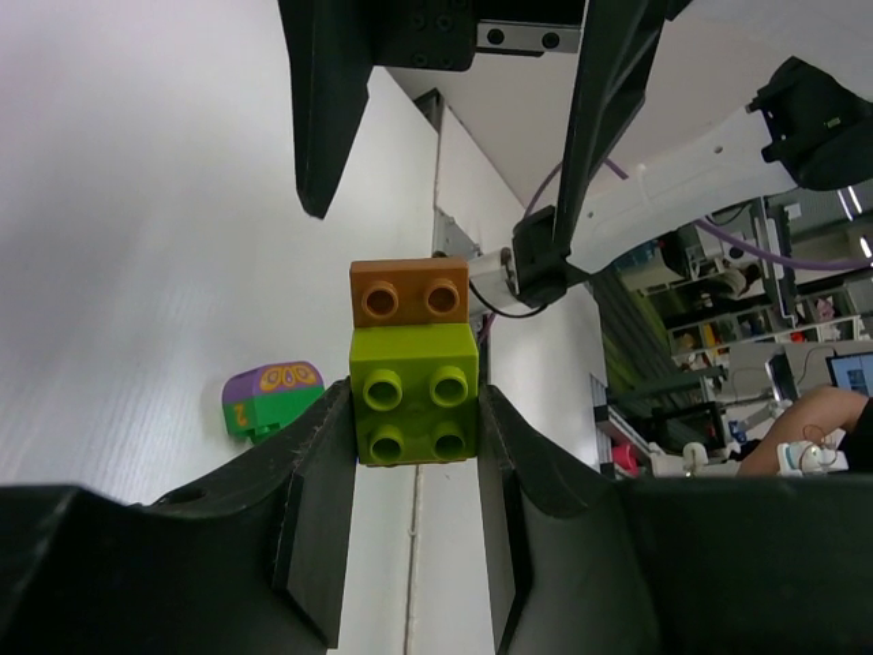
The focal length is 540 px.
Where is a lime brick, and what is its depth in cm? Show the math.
Location: (413, 371)
Edges: (412, 326), (419, 463)
Apparent size = sqrt((419 - 412)^2 + (463 - 326)^2) = 137 px
Actual size: about 3.5 cm
Depth = focal length * actual size / apparent size = 540 * 3.5 / 137 = 13.8 cm
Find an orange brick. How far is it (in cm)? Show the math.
Location: (396, 292)
Edges: (352, 294), (467, 289)
Apparent size = sqrt((467 - 352)^2 + (294 - 289)^2) = 115 px
Actual size: about 3.1 cm
Depth = focal length * actual size / apparent size = 540 * 3.1 / 115 = 14.6 cm
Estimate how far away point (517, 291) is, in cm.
57.6
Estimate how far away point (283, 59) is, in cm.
49.1
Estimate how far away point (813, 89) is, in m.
0.384
